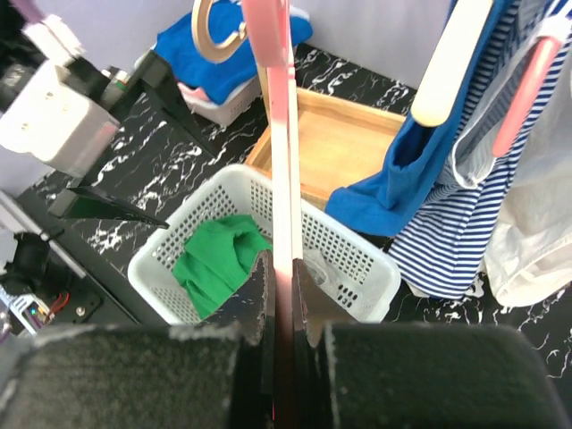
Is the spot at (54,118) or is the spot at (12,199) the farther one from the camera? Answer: The spot at (12,199)
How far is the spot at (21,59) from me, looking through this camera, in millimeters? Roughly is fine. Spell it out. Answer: Two hundred twenty-five millimetres
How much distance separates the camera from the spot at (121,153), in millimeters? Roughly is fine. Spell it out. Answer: Seven hundred eighty-three millimetres
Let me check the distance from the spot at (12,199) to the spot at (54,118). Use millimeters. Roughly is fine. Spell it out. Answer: Seven hundred fifty-nine millimetres
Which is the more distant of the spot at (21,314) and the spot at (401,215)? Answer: The spot at (21,314)
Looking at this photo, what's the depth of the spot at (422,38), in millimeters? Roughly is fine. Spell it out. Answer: Six hundred ninety-one millimetres
